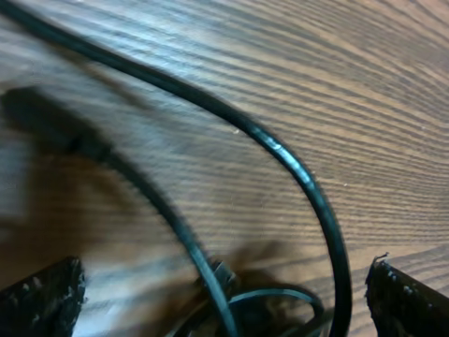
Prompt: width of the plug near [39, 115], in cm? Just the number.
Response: 1.1

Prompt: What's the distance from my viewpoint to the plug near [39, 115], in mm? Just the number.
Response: 90

